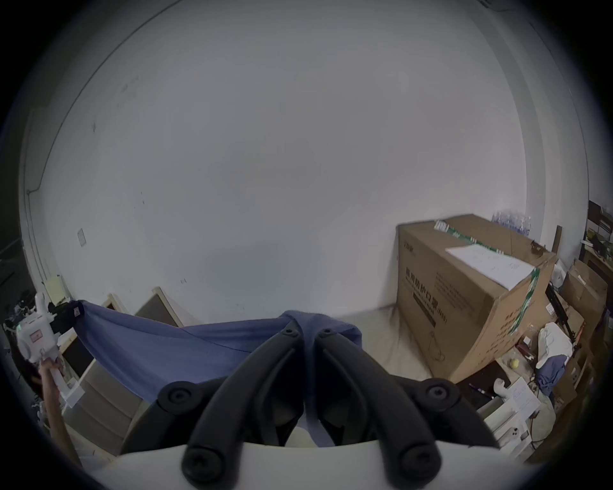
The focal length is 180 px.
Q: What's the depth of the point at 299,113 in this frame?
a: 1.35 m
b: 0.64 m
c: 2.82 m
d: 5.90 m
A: b: 0.64 m
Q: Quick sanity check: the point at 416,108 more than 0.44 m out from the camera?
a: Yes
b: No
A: a: Yes
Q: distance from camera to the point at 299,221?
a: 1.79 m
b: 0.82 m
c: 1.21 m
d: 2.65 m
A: b: 0.82 m
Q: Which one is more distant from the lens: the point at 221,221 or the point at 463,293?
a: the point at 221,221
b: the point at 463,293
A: a: the point at 221,221
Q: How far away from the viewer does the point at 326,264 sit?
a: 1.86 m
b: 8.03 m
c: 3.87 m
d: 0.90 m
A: d: 0.90 m
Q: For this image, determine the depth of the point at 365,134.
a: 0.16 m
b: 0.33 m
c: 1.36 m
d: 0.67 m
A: d: 0.67 m
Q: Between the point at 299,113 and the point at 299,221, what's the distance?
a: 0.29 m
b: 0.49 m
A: b: 0.49 m
